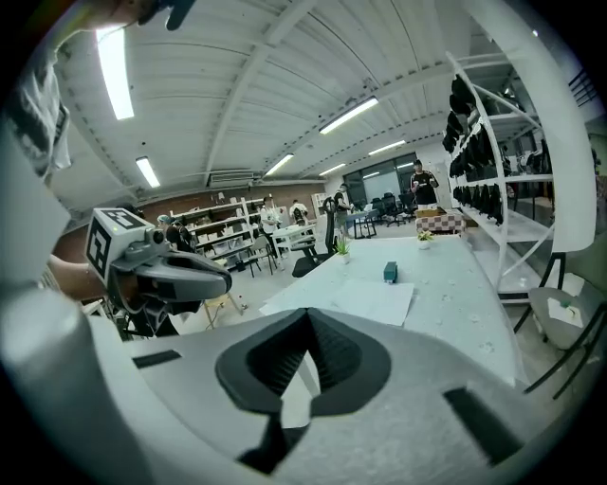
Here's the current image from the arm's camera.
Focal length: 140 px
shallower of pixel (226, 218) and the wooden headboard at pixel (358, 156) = not in the image
paper pixel = (365, 299)
